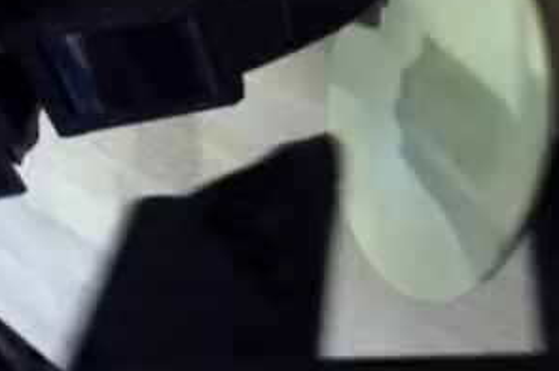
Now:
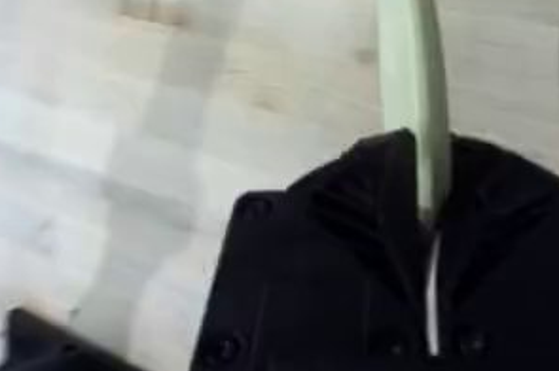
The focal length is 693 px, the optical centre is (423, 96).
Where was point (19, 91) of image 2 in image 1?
hidden
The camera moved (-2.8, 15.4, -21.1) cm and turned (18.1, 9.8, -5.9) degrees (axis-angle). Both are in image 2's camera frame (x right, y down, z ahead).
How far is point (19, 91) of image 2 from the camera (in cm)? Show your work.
In image 1: hidden, so can't triangulate
Estimated depth ≈ 63.5 cm
